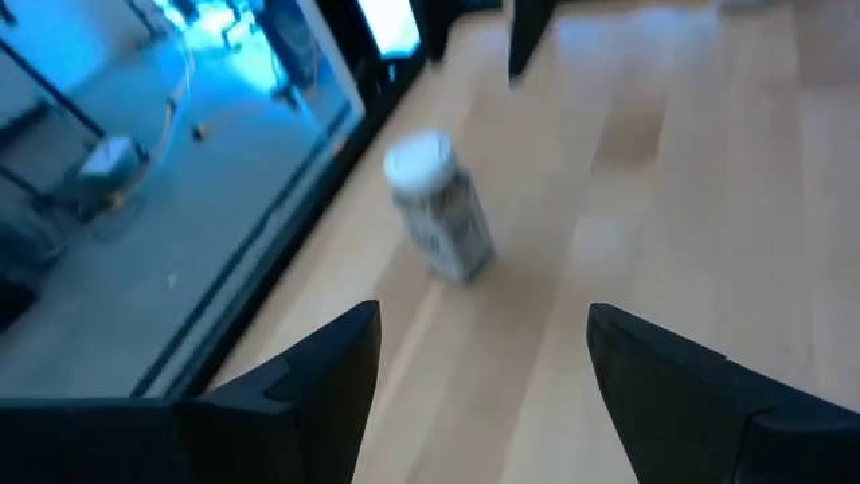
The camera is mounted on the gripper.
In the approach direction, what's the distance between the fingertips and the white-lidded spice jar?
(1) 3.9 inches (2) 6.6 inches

2

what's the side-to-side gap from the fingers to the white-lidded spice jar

0.3 inches to the left

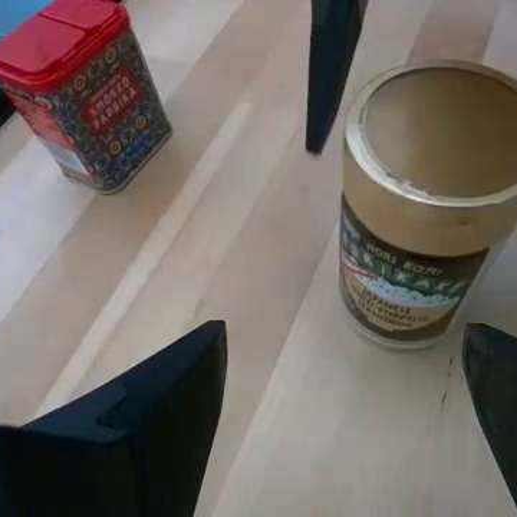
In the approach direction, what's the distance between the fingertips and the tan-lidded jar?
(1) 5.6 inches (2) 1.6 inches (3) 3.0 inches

2

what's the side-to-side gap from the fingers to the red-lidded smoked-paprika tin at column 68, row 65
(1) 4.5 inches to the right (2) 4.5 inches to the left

2

